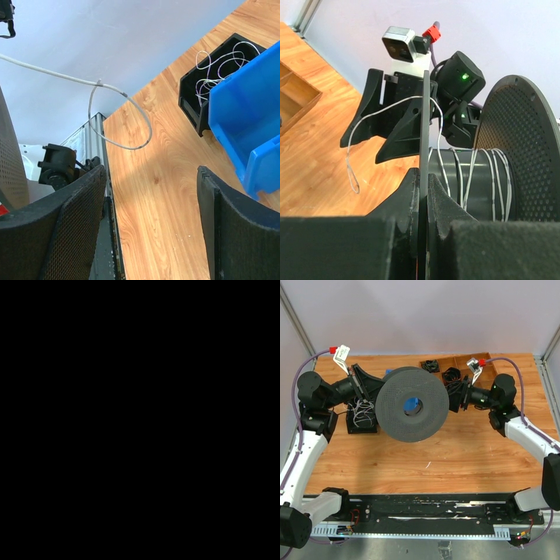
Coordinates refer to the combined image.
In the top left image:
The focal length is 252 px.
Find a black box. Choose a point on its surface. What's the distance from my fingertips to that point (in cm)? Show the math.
Where the fingertips would meet: at (152, 171), depth ≈ 14.9 cm
Black box: at (197, 93), depth ≈ 52.9 cm
Forward = object depth - fingertip depth = 52.9 - 14.9 = 38.0 cm
Right of the fingertips ≈ 8.0 cm
Down from the fingertips ≈ -11.4 cm
Straight-line distance = sqrt(forward^2 + right^2 + down^2) = sqrt(38.0^2 + 8.0^2 + (-11.4)^2) = 40.5 cm
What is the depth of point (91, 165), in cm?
65.8
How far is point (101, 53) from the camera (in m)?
0.737
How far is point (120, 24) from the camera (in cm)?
69.9
